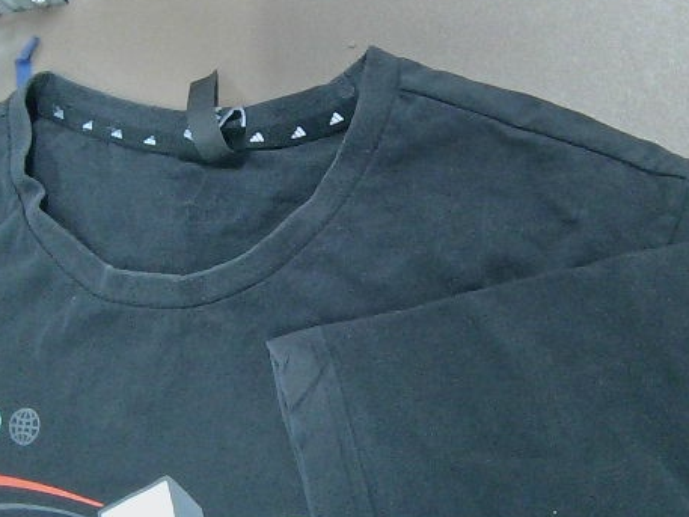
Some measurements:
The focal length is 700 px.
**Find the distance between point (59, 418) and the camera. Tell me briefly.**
Measured from the camera, point (59, 418) is 32.5 cm away.

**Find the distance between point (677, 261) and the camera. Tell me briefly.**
Measured from the camera, point (677, 261) is 26.0 cm away.

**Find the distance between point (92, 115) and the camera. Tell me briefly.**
Measured from the camera, point (92, 115) is 36.1 cm away.

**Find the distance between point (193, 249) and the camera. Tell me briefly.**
Measured from the camera, point (193, 249) is 32.8 cm away.

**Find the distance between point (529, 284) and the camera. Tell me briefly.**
Measured from the camera, point (529, 284) is 27.7 cm away.

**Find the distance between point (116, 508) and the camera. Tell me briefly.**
Measured from the camera, point (116, 508) is 30.7 cm away.

